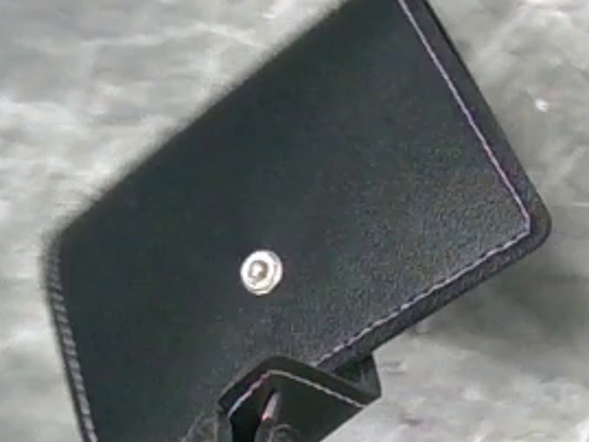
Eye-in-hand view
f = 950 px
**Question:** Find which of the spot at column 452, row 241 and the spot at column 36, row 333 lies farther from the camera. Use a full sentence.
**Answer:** Out of the spot at column 452, row 241 and the spot at column 36, row 333, the one further from the camera is the spot at column 36, row 333.

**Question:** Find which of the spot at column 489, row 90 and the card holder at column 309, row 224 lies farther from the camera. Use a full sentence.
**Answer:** Out of the spot at column 489, row 90 and the card holder at column 309, row 224, the one further from the camera is the spot at column 489, row 90.

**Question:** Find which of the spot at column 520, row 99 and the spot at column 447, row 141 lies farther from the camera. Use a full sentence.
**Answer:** Out of the spot at column 520, row 99 and the spot at column 447, row 141, the one further from the camera is the spot at column 520, row 99.

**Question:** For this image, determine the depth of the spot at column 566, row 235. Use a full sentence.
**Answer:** The spot at column 566, row 235 is at a depth of 20 cm.

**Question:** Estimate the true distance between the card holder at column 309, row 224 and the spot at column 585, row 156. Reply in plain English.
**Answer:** Straight-line distance, the card holder at column 309, row 224 to the spot at column 585, row 156: 6 cm.

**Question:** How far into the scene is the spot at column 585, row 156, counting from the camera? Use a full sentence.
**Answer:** The estimated depth of the spot at column 585, row 156 from the camera is 20 cm.

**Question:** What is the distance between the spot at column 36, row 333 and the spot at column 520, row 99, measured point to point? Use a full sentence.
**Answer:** The spot at column 36, row 333 and the spot at column 520, row 99 are 14 cm apart.

